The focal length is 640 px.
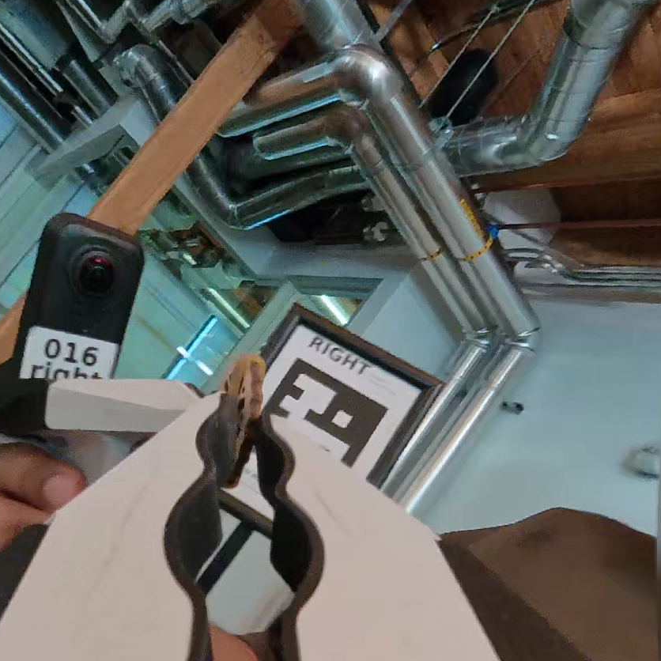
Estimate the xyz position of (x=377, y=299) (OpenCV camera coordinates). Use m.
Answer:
(0.233, -0.108, 3.577)

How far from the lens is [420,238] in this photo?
321.3 centimetres

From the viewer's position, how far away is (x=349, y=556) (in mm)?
87

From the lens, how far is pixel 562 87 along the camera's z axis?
8.156ft

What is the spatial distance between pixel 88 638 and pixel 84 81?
18.679 ft

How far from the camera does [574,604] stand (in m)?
0.333

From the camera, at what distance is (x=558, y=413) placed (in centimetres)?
311.9

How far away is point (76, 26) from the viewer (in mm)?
4532

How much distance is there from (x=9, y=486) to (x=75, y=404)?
6.9 cm

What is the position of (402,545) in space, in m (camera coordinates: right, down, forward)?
(0.011, 0.032, 0.090)

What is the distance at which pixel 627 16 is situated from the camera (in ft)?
7.264

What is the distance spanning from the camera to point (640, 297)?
3318 millimetres

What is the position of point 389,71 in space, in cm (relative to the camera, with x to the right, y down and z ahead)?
(19.4, -89.7, 268.3)

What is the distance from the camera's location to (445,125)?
114.04 inches
